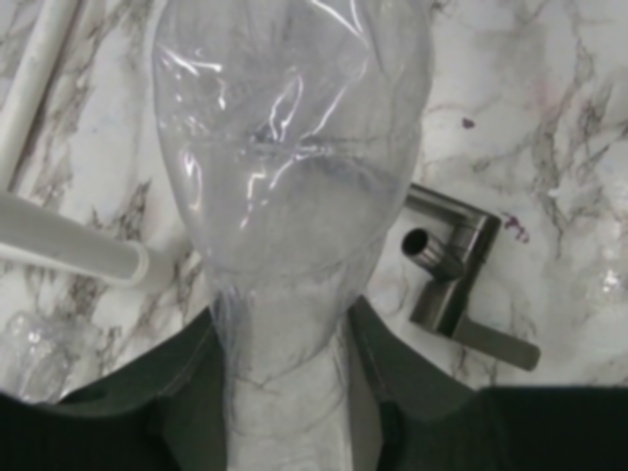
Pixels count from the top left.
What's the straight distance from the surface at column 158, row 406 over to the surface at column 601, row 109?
35.7 cm

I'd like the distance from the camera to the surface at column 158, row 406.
7.0 cm

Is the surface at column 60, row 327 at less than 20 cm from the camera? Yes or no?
no

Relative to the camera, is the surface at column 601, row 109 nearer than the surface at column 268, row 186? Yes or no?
no

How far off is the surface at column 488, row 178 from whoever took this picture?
33.9 cm

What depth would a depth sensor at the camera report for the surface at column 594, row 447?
3.1 cm

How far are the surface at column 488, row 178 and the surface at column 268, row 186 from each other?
28.3 cm

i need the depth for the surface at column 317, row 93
8.7 cm

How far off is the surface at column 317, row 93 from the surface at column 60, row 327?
38.5 cm

